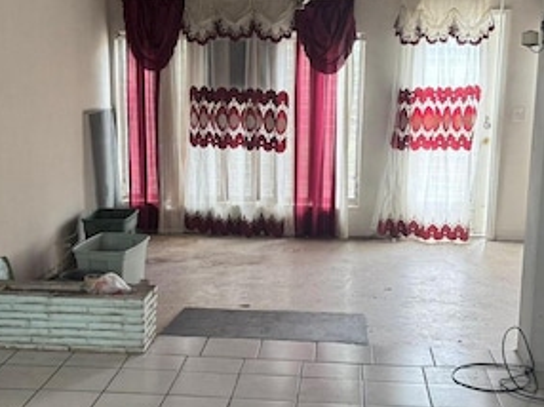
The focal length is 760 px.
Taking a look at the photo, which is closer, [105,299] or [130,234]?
[105,299]

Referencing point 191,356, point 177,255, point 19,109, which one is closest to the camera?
point 191,356

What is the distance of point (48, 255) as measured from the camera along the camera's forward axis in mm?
5516

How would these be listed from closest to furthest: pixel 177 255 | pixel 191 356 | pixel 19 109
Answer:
pixel 191 356
pixel 19 109
pixel 177 255

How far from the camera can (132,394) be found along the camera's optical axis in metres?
3.39

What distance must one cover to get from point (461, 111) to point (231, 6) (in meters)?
2.24

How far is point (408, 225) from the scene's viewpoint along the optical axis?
707cm

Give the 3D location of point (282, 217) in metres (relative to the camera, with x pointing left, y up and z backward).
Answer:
(-0.09, -0.14, -7.16)

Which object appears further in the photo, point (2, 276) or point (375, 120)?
point (375, 120)

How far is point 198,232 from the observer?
7.25 meters

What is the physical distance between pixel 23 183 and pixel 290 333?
207 centimetres

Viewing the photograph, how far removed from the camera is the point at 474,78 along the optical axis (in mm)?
6830

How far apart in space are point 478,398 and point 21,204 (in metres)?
3.12

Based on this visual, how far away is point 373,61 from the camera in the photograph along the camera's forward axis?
6946 millimetres

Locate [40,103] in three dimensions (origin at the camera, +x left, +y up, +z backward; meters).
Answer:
(1.63, 0.70, -5.35)

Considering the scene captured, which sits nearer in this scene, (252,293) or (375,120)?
(252,293)

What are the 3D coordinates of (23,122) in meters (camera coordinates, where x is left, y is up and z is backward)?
(1.64, 0.53, -5.03)

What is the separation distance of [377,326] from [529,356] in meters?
1.00

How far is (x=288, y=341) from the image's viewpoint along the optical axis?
417 centimetres

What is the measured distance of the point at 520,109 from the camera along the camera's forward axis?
6.94 m

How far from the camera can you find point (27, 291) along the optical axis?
13.0ft

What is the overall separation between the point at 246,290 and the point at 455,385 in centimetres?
204

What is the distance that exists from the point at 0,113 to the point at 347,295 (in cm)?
254
